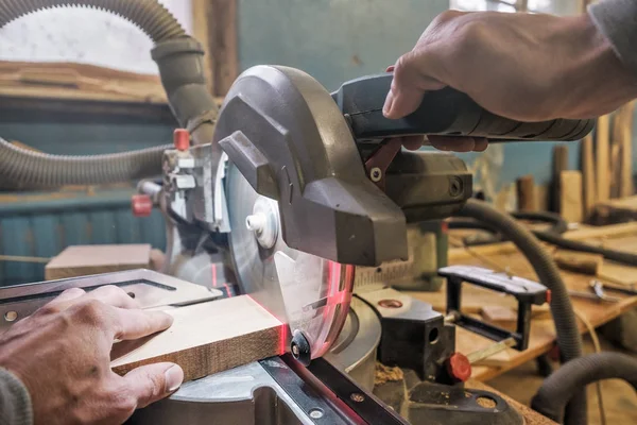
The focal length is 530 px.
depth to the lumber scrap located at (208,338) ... 0.51 m
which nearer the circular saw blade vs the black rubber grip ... the black rubber grip
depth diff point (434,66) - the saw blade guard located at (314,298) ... -0.13 m
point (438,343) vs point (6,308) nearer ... point (6,308)
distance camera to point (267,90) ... 0.49 m
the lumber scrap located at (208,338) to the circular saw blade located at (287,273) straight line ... 0.10 m
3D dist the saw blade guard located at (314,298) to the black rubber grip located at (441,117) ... 0.21 m
